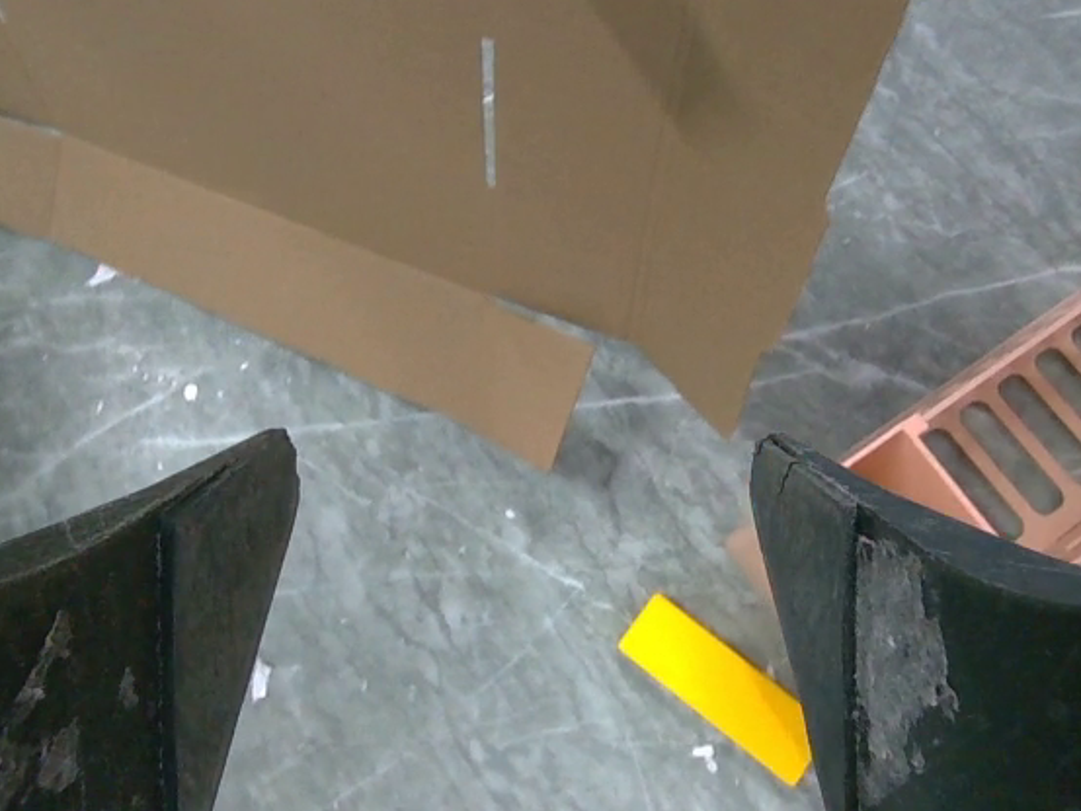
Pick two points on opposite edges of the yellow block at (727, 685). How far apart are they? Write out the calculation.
Physical size ≈ 2.8 cm
Opposite edges: (704, 716), (746, 662)
Size in the image = √((746 − 704)² + (716 − 662)²) = 68 px
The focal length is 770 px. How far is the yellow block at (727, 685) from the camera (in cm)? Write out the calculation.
Distance from the camera = focal length × physical size / size in the image = 770 × 2.8 / 68 = 31.7 cm
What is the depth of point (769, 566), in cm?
13.6
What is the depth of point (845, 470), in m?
0.120
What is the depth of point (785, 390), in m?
0.367
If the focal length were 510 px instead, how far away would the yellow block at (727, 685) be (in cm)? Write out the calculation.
Distance from the camera = focal length × physical size / size in the image = 510 × 2.8 / 68 = 21.0 cm
